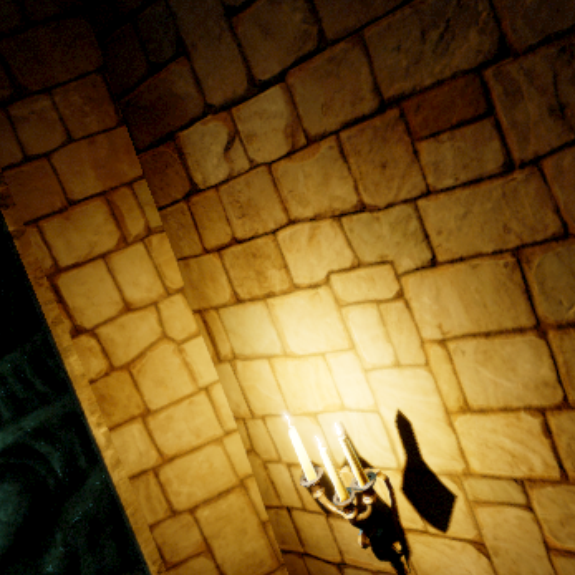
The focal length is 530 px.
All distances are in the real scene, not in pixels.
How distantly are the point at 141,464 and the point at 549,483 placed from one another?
236 cm

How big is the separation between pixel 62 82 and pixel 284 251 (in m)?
1.64

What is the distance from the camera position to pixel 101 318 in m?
3.31

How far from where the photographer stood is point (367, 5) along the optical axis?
6.33 ft

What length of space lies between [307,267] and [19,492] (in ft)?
19.5

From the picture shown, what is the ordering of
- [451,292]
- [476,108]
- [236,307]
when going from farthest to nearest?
[236,307] → [451,292] → [476,108]

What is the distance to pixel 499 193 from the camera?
192 cm

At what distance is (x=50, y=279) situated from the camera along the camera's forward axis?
322 centimetres

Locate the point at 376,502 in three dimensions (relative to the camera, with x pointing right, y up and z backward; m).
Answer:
(0.48, -1.10, -2.93)

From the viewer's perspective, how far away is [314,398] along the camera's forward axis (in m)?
2.98

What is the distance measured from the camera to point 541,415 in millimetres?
2181

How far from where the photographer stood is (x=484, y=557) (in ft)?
8.77

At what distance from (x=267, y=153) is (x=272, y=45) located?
1.64 ft

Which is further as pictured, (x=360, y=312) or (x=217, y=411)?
(x=217, y=411)

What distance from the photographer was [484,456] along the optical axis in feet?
7.99

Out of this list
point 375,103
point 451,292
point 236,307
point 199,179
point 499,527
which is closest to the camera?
point 375,103

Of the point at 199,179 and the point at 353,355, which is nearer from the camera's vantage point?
the point at 353,355

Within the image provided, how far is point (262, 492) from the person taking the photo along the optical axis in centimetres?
362

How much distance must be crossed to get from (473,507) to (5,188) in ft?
9.74

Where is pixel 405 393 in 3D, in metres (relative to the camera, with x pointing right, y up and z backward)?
(0.56, -0.48, -2.58)

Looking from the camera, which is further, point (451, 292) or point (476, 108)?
point (451, 292)

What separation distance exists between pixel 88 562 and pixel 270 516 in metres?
4.59

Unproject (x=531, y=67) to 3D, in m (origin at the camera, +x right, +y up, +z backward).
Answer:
(0.83, 0.75, -1.67)
